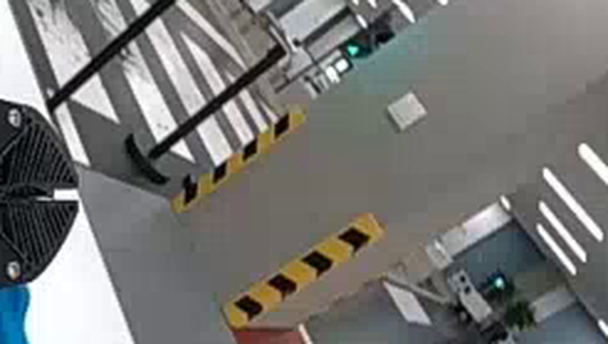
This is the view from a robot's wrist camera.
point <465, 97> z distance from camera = 88.9 inches
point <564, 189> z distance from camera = 304.0 inches
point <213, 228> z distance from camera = 99.6 inches
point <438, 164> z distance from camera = 87.5 inches
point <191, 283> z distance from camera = 91.4 inches
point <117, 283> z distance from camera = 72.3 inches
